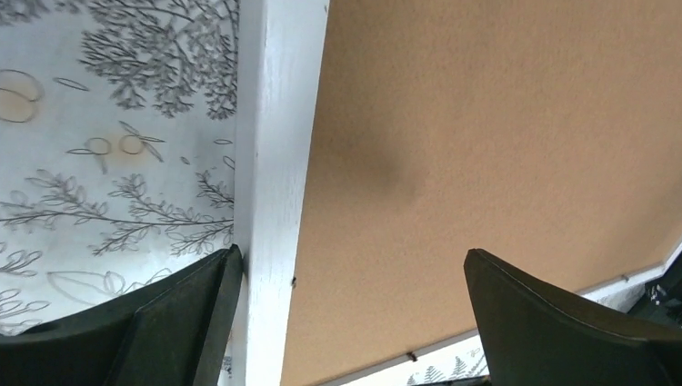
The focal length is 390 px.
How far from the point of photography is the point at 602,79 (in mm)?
194

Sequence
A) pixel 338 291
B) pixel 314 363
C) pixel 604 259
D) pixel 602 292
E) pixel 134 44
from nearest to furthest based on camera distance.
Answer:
1. pixel 134 44
2. pixel 338 291
3. pixel 314 363
4. pixel 604 259
5. pixel 602 292

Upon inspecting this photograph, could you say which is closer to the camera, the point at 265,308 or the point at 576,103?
the point at 265,308

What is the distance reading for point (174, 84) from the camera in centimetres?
12.4

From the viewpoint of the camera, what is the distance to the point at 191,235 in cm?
15.5

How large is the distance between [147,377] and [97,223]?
75 millimetres

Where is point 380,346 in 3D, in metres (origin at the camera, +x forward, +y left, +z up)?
(0.227, -0.023, -0.091)

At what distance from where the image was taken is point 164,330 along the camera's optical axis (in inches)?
3.55

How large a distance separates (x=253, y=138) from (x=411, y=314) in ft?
0.491

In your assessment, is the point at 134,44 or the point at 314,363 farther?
the point at 314,363

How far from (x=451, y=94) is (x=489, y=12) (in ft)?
0.106

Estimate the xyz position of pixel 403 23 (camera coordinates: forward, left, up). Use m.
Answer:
(0.132, -0.021, 0.057)

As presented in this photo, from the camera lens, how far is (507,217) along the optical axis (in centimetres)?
21.8

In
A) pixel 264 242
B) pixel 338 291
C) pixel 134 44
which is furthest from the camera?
pixel 338 291

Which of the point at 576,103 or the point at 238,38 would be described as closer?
the point at 238,38

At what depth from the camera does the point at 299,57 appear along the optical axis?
117mm

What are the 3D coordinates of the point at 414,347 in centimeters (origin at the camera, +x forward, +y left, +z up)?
(24.6, -4.7, -9.9)

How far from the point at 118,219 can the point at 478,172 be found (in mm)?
153

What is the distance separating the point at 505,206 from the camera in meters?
0.211

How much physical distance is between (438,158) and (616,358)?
0.118 metres

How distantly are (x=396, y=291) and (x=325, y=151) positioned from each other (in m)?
0.098

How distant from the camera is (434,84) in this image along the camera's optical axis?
150 millimetres

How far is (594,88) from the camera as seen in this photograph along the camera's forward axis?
19.5 cm
